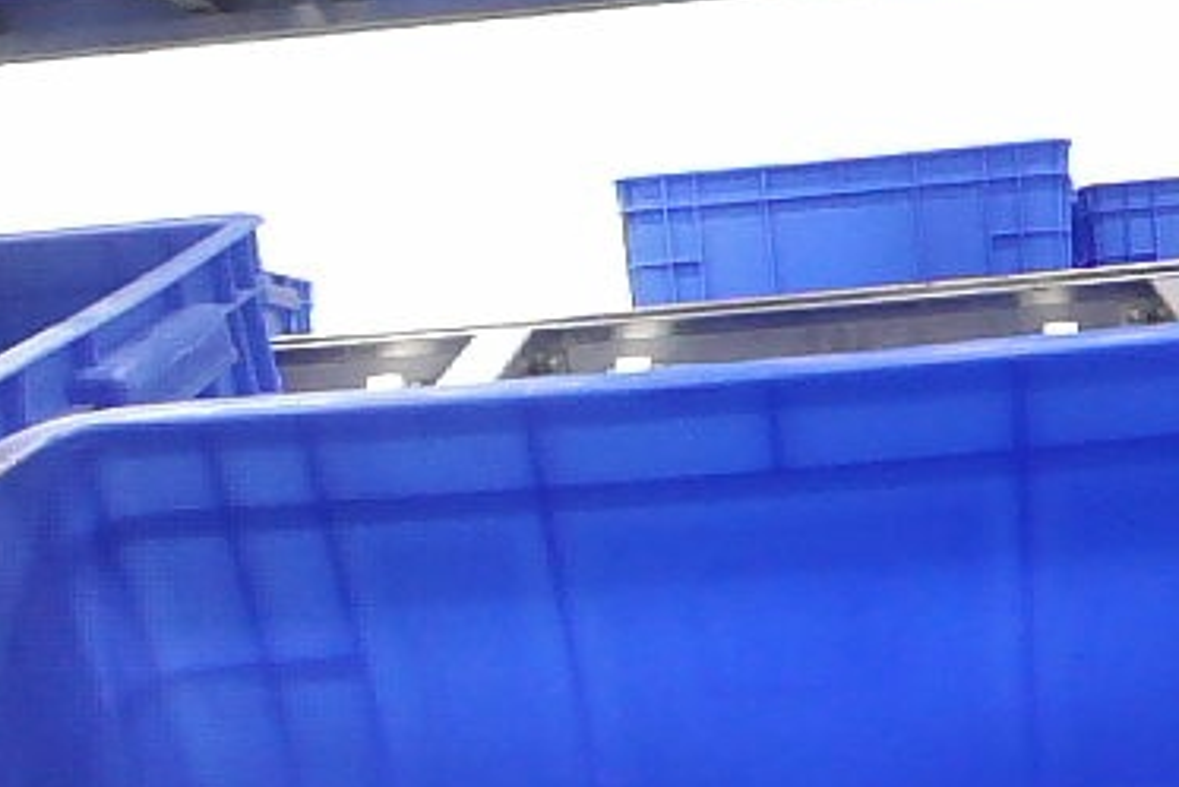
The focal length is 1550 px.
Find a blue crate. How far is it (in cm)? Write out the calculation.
Pixel: (899, 219)
Edges: (628, 242), (1069, 203)
Apparent size = √((1069 − 628)² + (242 − 203)²) = 443 px
Physical size ≈ 41.8 cm
Distance from the camera = focal length × physical size / apparent size = 1550 × 41.8 / 443 = 146.3 cm
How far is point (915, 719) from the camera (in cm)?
48.0
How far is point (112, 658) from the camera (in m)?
0.458
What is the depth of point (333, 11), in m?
2.008
